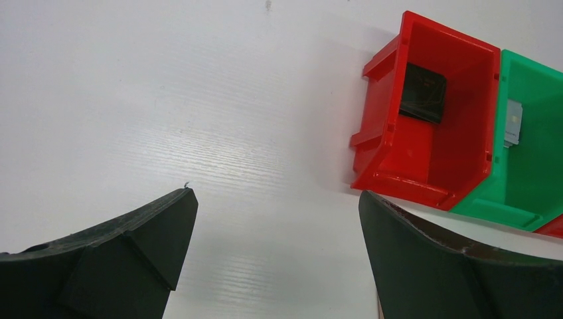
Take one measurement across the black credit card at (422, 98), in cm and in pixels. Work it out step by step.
Actual size ~ 6.1 cm
Endpoints: (419, 119), (428, 70)
Size in pixels = sqrt((428 - 419)**2 + (119 - 70)**2) = 50 px
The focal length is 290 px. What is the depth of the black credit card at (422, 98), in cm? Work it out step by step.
Depth = focal length * actual size / size in pixels = 290 * 6.1 / 50 = 35.4 cm
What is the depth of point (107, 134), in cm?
27.7
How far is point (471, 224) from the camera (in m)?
0.363
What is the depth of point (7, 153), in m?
0.257
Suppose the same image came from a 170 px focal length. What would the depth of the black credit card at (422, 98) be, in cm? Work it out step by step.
Depth = focal length * actual size / size in pixels = 170 * 6.1 / 50 = 20.7 cm
